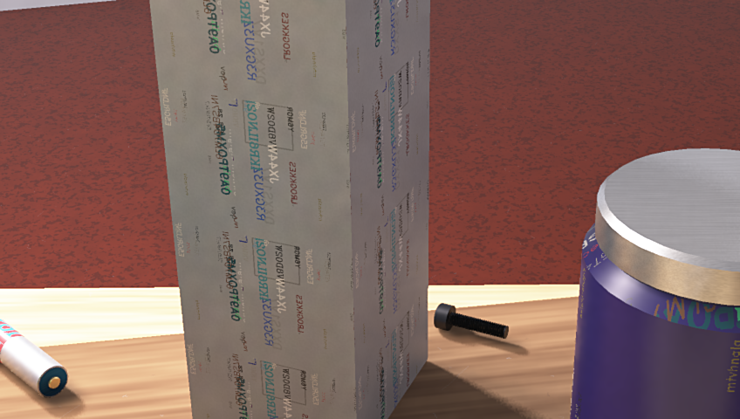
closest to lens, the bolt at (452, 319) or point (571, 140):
The bolt at (452, 319)
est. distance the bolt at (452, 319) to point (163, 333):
0.127 m
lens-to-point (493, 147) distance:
2.752 m
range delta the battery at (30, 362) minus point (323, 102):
0.104 m
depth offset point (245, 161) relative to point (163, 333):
-0.124 m
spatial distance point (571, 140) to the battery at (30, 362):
2.355 m
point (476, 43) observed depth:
3.333 m
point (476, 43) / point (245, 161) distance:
2.957 m
